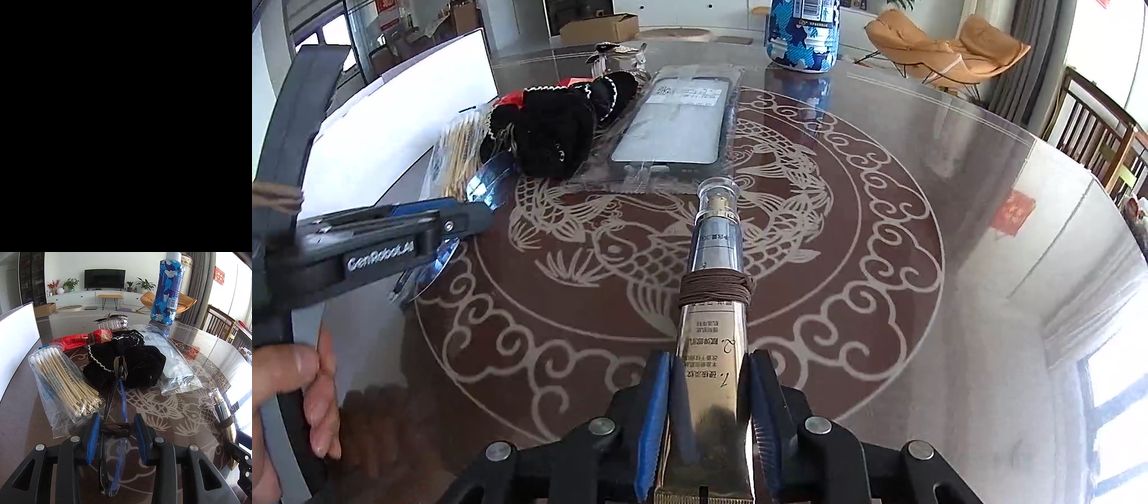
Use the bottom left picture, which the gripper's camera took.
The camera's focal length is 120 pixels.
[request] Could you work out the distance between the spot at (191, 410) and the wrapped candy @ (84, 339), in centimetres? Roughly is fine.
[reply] 20
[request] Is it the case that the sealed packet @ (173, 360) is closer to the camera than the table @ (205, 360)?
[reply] Yes.
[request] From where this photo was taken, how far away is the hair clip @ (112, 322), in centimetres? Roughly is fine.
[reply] 22
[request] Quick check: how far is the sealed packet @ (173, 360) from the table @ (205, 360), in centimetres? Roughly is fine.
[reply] 13
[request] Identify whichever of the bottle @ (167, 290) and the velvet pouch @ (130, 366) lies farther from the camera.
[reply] bottle
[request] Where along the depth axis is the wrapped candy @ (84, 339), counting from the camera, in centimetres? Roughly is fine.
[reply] 19
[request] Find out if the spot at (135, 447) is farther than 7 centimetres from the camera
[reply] Yes.
